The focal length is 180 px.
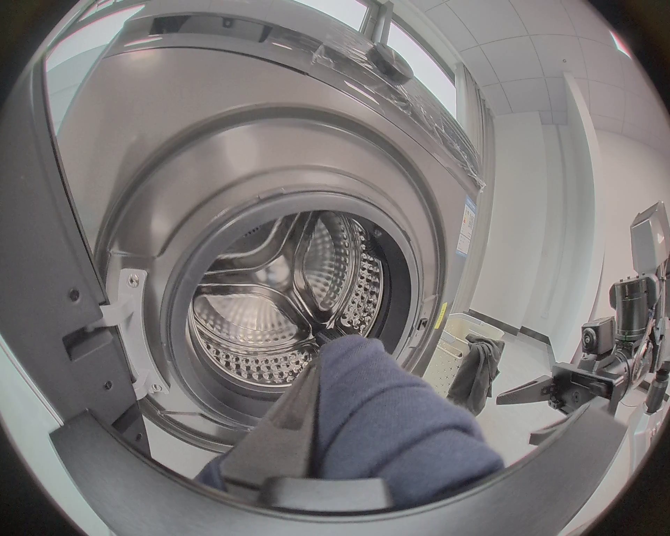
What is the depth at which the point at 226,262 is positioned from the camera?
0.377 m

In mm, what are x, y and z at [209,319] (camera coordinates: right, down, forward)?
(-310, 129, 384)

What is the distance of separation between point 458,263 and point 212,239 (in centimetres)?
37.1

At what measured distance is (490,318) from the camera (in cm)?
176.9

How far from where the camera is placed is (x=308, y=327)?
1.746 feet

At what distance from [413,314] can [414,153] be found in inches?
8.95

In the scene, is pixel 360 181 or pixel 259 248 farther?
pixel 259 248

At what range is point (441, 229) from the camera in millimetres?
248

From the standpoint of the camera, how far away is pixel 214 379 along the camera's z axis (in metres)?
0.181

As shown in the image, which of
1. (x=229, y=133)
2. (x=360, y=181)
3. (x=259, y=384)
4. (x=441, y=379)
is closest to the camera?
(x=229, y=133)

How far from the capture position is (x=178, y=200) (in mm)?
102

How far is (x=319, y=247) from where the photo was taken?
502 mm

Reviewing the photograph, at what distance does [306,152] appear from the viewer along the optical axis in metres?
0.139

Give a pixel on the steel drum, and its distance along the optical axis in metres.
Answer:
[280, 313], 0.476 metres

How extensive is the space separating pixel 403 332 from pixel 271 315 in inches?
13.59

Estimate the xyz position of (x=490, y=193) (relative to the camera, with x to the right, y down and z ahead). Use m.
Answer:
(1.890, -0.901, 1.666)

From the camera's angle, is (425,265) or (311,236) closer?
(425,265)

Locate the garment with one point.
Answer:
(391, 419)

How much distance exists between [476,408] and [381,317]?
1.691ft
